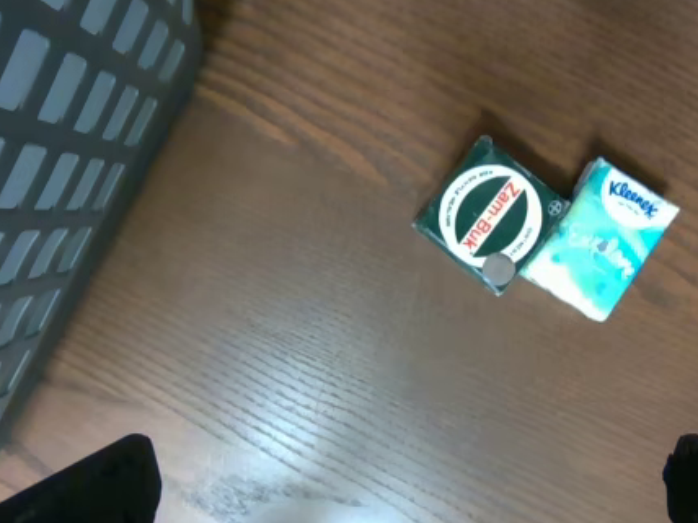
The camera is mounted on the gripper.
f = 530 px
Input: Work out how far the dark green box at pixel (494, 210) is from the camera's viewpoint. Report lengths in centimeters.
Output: 28.5 centimeters.
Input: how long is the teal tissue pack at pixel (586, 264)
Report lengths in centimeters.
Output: 7.3 centimeters.
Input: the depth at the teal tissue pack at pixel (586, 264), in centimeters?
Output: 28.0 centimeters.
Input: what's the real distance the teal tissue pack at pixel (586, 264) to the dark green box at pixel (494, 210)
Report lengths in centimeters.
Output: 5.6 centimeters.
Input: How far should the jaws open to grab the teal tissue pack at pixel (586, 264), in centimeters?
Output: 4.7 centimeters.
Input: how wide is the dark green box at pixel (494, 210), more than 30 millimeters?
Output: Yes.
